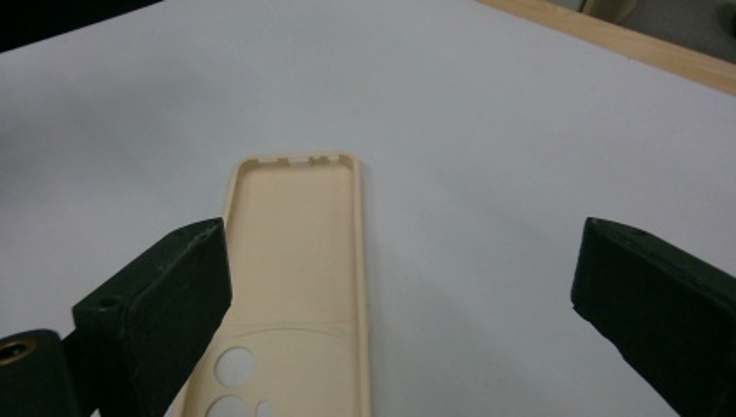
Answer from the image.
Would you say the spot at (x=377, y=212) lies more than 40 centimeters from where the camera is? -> no
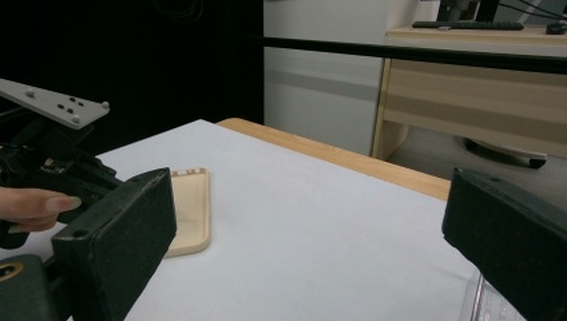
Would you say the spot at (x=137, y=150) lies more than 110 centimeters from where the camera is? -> no
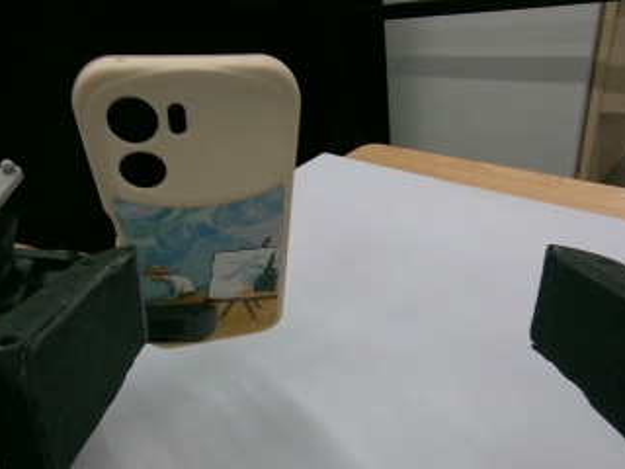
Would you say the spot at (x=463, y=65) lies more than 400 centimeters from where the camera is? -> no
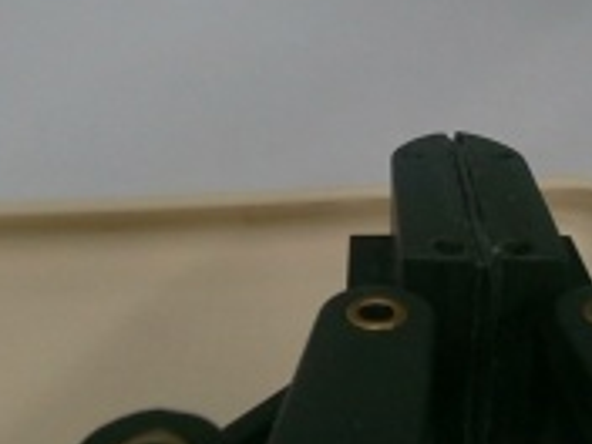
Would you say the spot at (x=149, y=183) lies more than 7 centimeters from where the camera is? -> yes
